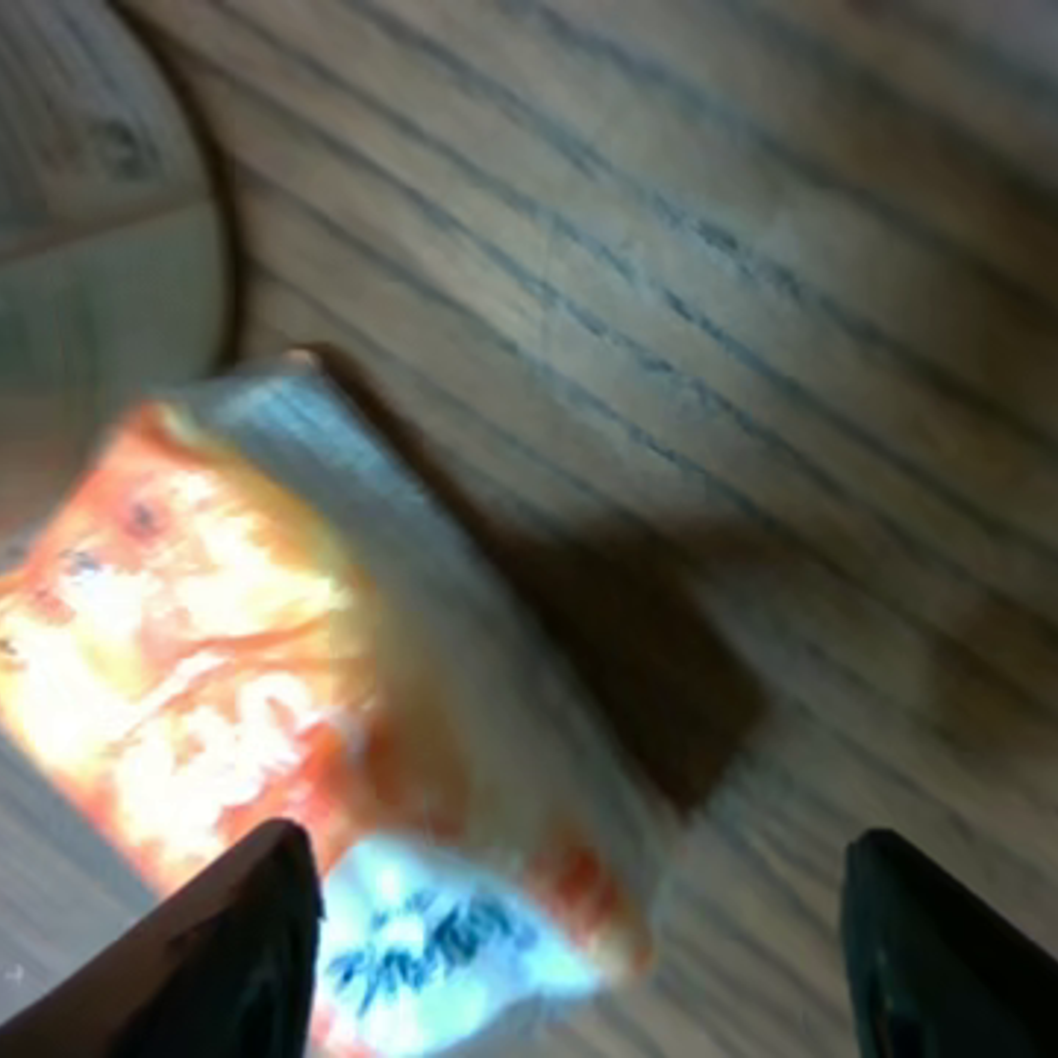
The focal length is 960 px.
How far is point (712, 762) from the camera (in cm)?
11.8
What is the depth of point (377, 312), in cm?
10.9
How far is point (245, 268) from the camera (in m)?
0.111
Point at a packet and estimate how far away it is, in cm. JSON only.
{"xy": [254, 650], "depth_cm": 9.4}
